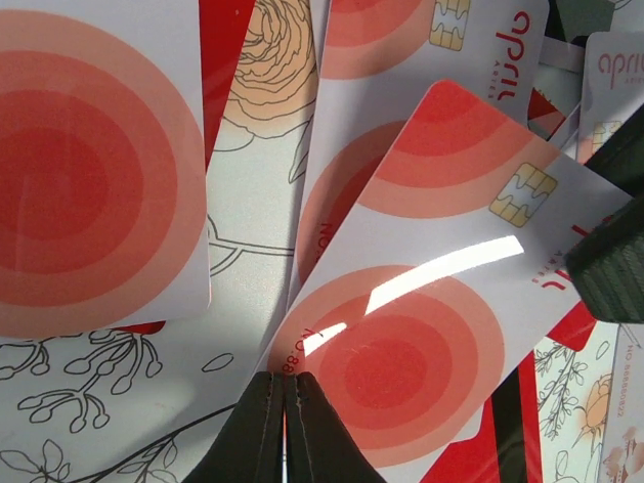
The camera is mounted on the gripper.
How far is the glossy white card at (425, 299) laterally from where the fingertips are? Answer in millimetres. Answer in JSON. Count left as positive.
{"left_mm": -31}
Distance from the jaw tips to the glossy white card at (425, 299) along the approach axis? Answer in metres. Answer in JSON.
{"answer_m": 0.013}
